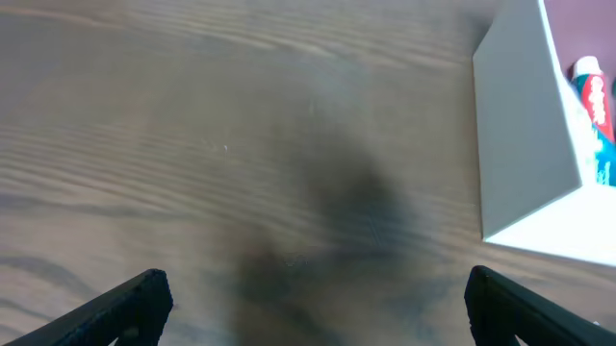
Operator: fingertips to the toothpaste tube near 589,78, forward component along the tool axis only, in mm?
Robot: Roughly 203 mm.
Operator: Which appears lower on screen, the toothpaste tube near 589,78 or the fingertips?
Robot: The fingertips.
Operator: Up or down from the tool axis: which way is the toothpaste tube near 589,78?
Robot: Up.
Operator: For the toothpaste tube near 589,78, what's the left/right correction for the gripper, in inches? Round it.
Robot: 9 in right.
